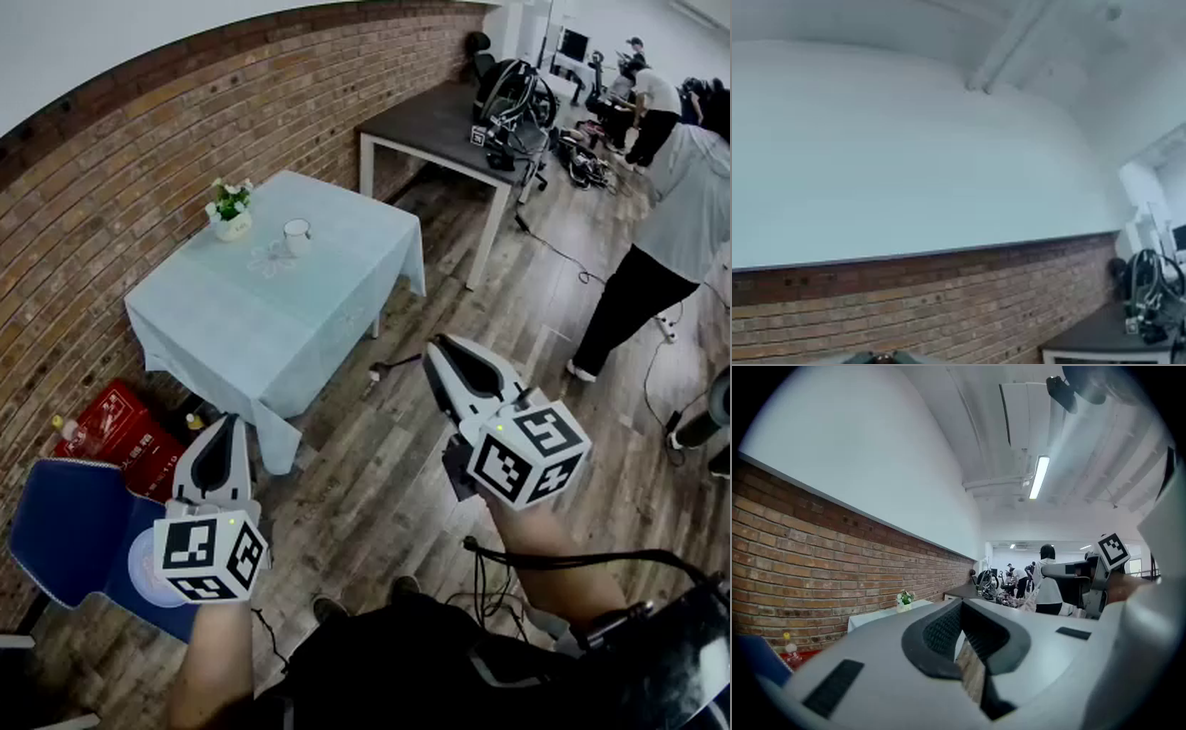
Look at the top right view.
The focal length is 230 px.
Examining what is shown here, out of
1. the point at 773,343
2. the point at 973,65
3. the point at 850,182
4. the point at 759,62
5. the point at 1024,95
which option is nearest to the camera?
the point at 773,343

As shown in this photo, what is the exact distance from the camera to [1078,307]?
1.669 metres

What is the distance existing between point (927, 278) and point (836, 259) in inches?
19.86

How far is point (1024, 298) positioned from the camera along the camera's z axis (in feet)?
4.536

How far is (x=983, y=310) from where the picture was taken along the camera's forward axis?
1.171m

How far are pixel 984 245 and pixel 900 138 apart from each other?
75.3 centimetres

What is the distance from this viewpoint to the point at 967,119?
1.744 metres

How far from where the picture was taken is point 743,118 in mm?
841

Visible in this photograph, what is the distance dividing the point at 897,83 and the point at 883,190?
903 mm

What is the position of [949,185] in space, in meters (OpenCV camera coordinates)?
(-0.053, 0.020, 1.300)

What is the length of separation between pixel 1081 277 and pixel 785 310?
85.82 inches

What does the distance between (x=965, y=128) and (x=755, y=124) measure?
130.2 cm

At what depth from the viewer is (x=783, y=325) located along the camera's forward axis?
600 millimetres

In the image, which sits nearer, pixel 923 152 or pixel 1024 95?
pixel 923 152

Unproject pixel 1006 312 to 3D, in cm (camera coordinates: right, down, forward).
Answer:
(32.4, 74.5, 125.3)

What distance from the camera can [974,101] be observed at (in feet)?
6.409

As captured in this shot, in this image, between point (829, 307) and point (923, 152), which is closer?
point (829, 307)

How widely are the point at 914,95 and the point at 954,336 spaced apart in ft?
4.995

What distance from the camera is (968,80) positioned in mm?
2054

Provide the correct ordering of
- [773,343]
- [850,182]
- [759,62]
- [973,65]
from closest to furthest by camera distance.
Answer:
[773,343]
[850,182]
[759,62]
[973,65]

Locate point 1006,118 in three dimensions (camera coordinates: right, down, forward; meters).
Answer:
(0.412, -0.547, 2.082)

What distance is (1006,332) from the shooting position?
3.878ft
